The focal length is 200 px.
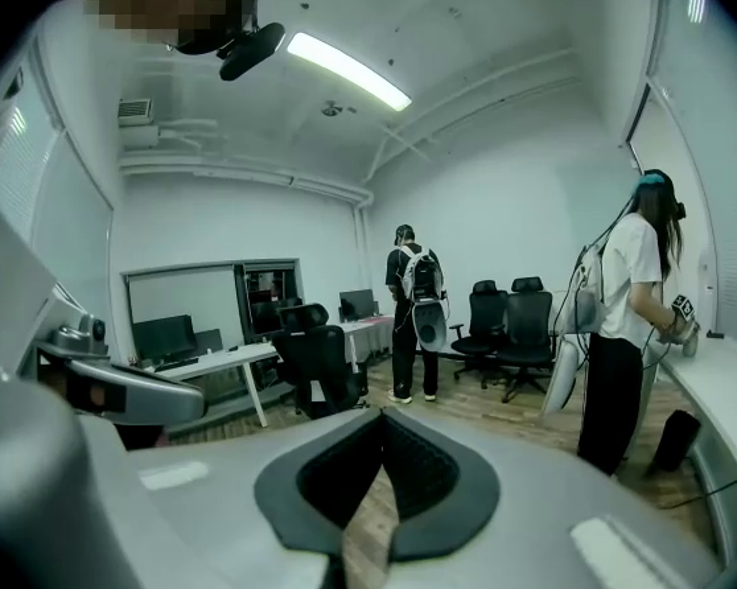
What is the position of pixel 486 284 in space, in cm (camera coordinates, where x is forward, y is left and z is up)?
(223.0, -145.3, 14.1)

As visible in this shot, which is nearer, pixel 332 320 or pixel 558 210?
pixel 558 210

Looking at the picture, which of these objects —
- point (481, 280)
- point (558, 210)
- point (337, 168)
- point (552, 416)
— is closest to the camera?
point (552, 416)

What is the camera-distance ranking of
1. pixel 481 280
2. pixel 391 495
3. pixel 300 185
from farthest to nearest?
1. pixel 300 185
2. pixel 481 280
3. pixel 391 495

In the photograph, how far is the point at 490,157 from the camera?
205.6 cm

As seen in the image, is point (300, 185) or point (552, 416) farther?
point (300, 185)

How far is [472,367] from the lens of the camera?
2.278m

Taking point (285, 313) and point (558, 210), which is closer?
point (285, 313)

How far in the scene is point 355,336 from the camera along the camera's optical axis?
3.362m

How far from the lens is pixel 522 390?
1.569 metres

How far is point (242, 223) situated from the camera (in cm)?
233.2

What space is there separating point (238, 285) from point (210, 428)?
172.9 cm

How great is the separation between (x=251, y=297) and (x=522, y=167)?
12.356ft

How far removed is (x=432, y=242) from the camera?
9.317ft

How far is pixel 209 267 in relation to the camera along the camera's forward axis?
2127 millimetres

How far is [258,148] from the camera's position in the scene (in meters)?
2.294

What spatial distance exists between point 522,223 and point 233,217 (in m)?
3.514

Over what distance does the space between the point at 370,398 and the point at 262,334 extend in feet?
4.736

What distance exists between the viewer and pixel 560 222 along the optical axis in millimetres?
1566

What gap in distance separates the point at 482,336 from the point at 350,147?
3.384m

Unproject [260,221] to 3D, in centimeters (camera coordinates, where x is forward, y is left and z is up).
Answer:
(249.1, 145.4, 100.2)

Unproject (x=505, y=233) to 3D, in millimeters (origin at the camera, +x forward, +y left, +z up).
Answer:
(2065, -1628, 770)

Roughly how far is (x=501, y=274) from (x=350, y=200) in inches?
104.95
